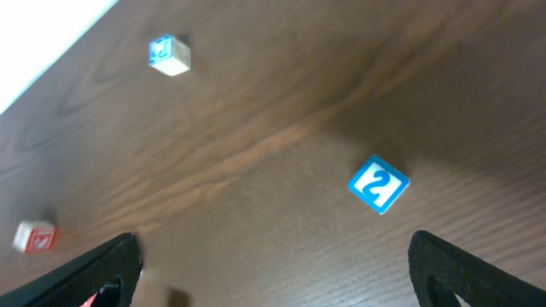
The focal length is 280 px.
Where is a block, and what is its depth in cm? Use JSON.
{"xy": [378, 183], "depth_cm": 18.4}
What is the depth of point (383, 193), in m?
0.181
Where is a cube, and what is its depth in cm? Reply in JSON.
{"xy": [35, 234], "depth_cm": 35.2}
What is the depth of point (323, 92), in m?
0.244
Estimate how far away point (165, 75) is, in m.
0.334
